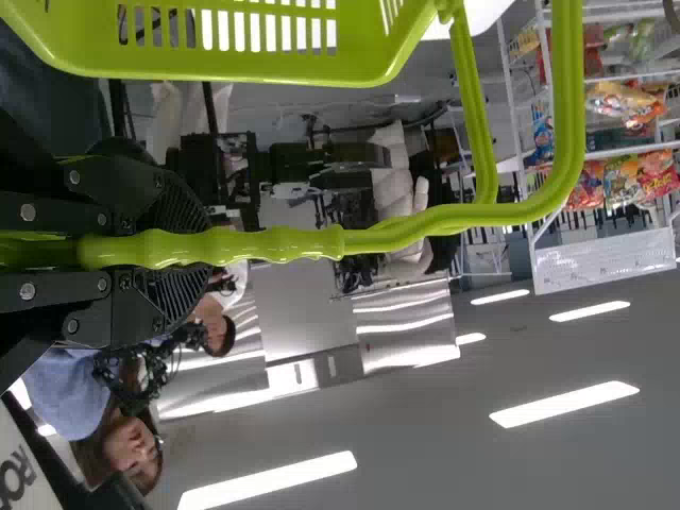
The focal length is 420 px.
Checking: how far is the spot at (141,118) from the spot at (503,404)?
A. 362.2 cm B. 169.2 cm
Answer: A
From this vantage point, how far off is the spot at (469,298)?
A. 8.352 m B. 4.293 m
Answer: A
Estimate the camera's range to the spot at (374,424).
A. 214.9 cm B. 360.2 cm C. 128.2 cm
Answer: B
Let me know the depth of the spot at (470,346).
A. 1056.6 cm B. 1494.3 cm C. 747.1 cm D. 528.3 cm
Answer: D
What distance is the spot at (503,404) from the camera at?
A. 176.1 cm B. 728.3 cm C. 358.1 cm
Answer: C
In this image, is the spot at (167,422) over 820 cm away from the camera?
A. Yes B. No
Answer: B
